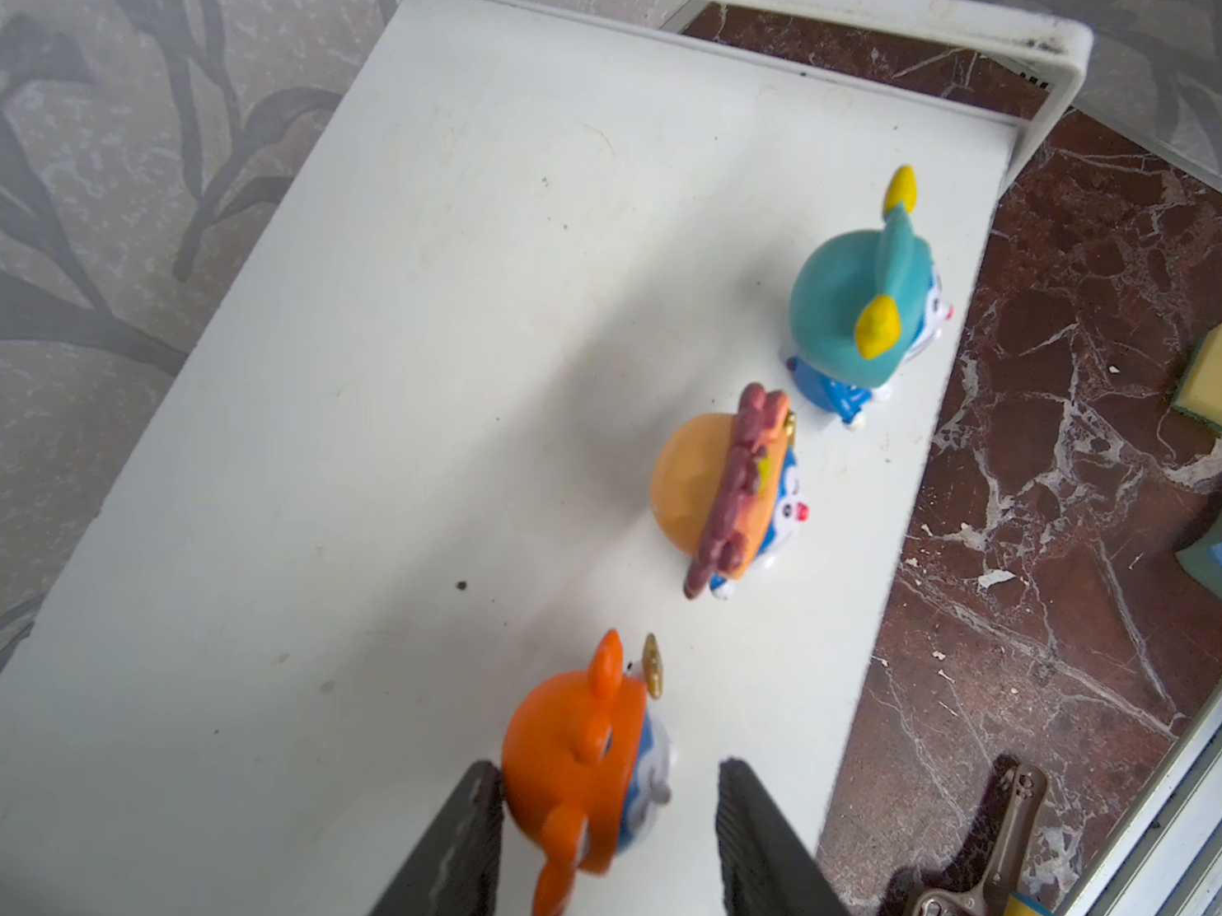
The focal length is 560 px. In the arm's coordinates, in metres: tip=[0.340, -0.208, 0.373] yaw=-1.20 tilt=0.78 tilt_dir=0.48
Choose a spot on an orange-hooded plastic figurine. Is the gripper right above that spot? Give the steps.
Orange-hooded plastic figurine: pixel (566, 746)
Spot straight below the gripper: (605, 796)
Gap right in the picture ≈ -0.004 m
Gap up in the picture ≈ 0.009 m
Picture right, in the arm's axes = (cos(yaw), sin(yaw)) = (cos(-1.20), sin(-1.20)) = (0.362, -0.932)
Picture up, in the arm's axes = (-sin(yaw), cos(yaw)) = (0.932, 0.362)
Move = gap right × picture right + gap up × picture up = -0.004 × (0.362, -0.932) + 0.009 × (0.932, 0.362) = (0.007, 0.007) m
Goal = tip + move = (0.340, -0.208) + (0.007, 0.007) = (0.347, -0.201) m
Distance to move = √(0.007² + 0.007²) = 0.010 m
Lined up (within 0.02 m)? 0.010 < 0.02, so yes
